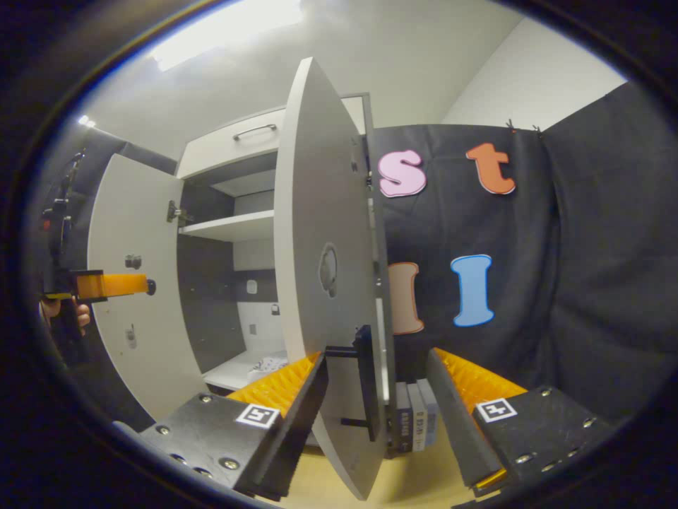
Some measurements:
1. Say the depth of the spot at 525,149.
63 cm or so.
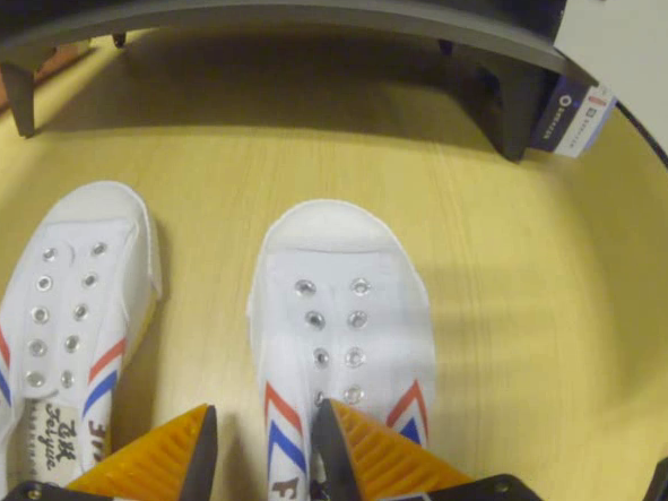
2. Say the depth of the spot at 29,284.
13 cm or so.
